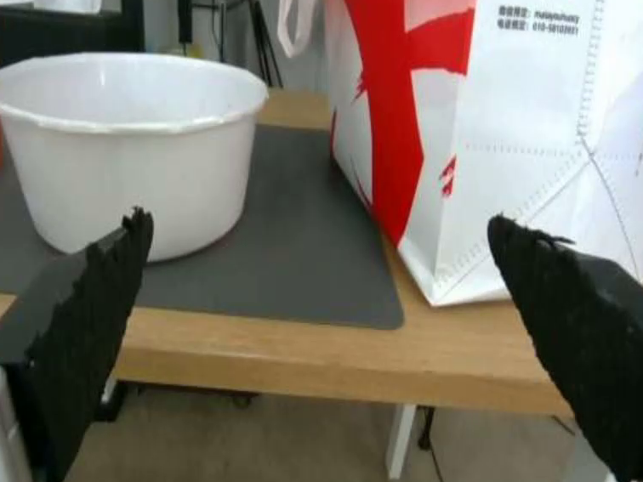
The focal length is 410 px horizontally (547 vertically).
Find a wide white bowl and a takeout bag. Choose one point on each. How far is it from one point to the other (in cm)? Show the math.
Wide white bowl: pixel (127, 147), depth ≈ 27.3 cm
Takeout bag: pixel (527, 93), depth ≈ 26.9 cm
Gap in the image plane ≈ 26.5 cm
Depth gap = 27.3 − 26.9 = 0.4 cm
Total distance = √(gap in the image plane² + depth gap²) = √(26.5² + 0.4²) = 26.5 cm
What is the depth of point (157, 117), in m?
0.47
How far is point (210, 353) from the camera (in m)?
0.27
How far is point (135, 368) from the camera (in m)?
0.27
